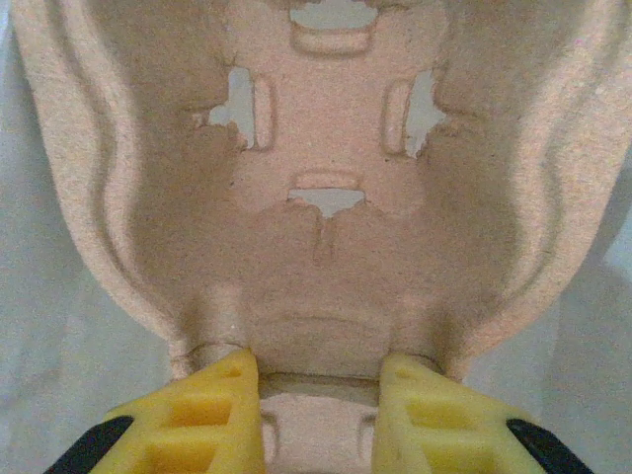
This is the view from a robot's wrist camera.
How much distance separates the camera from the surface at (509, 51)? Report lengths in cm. 7.5 cm.
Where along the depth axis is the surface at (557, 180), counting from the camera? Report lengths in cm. 7.3 cm.
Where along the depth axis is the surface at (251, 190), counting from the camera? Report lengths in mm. 114 mm.
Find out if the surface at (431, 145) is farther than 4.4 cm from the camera Yes.
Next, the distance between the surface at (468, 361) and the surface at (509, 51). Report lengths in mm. 67 mm.
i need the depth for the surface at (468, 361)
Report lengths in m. 0.089 m.
